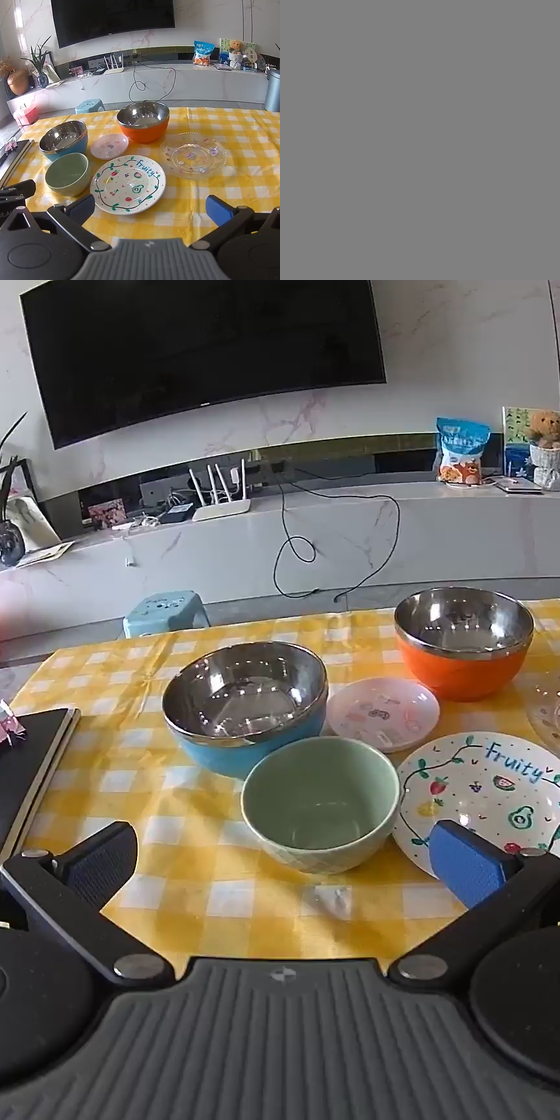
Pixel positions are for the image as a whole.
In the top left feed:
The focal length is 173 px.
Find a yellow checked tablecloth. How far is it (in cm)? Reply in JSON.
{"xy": [268, 165], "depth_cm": 31.9}
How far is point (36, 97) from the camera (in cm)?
157.8
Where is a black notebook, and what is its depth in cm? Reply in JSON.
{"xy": [6, 161], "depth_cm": 38.8}
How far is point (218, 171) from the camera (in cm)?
32.6
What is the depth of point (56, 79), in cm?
157.9
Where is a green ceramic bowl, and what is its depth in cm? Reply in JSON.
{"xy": [67, 174], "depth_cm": 33.0}
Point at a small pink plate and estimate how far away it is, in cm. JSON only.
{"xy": [110, 146], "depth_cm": 41.8}
